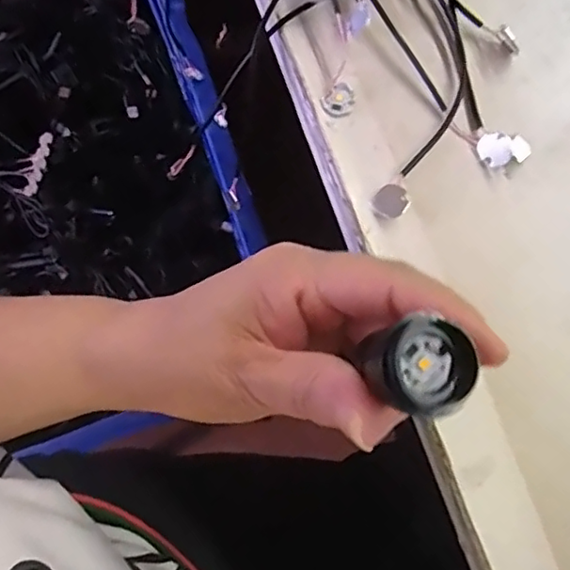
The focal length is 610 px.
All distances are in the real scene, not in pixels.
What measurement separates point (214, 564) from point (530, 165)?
13.96 inches

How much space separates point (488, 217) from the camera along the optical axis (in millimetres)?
267

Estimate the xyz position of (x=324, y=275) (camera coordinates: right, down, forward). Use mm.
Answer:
(12, -3, 193)

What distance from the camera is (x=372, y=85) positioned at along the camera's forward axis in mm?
277

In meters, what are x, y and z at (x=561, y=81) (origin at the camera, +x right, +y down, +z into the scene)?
(0.128, -0.094, 0.282)

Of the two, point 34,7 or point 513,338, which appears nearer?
point 513,338

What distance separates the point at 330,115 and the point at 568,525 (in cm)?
19.8

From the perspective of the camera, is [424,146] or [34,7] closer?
[424,146]

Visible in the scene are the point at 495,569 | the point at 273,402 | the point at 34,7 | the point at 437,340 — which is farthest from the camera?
the point at 34,7

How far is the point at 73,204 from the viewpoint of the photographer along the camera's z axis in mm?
672

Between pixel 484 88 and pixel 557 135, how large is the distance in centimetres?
3.9

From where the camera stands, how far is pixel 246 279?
0.669ft

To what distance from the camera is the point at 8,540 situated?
0.209 metres

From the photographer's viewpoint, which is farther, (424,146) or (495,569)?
(424,146)

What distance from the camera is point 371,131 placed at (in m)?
0.274

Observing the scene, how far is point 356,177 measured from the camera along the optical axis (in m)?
0.268

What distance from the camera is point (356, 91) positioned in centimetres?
27.6

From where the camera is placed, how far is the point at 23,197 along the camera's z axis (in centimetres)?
67.4

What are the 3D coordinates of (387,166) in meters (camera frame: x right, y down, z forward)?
(0.046, -0.052, 0.269)

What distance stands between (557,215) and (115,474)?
14.25 inches

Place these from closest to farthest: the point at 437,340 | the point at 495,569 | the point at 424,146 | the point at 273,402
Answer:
1. the point at 437,340
2. the point at 273,402
3. the point at 495,569
4. the point at 424,146

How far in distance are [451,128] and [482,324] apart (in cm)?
12.3

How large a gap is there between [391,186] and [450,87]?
5.5cm
